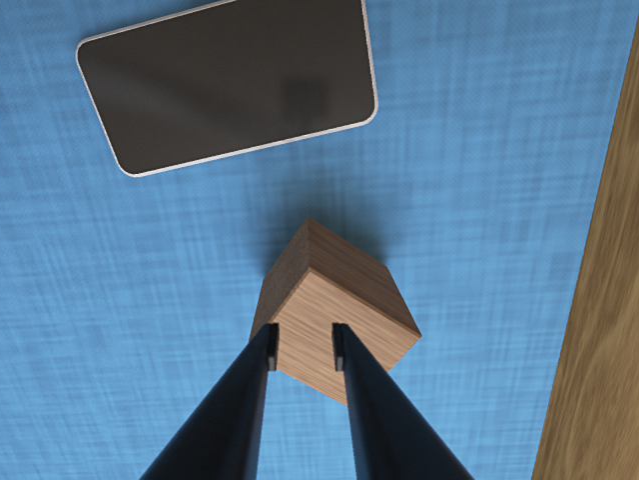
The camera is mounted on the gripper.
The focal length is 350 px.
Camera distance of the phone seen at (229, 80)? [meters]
0.178 m
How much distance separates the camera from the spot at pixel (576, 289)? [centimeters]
44.8 cm
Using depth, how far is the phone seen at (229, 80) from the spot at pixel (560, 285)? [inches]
9.4 in
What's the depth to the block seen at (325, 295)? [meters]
0.150 m
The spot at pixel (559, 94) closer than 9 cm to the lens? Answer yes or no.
no
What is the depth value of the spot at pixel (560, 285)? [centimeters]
23.9 cm
